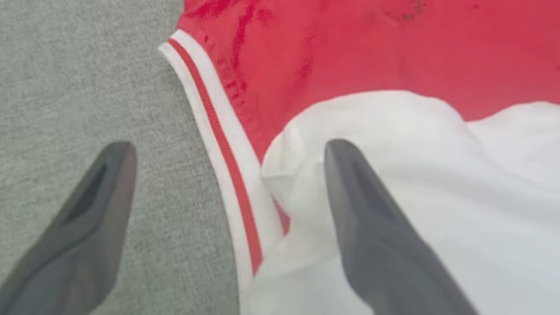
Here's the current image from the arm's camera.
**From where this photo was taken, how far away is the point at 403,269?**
7.7 centimeters

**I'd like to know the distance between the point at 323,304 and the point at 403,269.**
5.7 centimeters

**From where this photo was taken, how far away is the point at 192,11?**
18.2 centimeters

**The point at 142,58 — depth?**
18.4 centimeters

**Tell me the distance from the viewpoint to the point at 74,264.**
7.3 centimeters

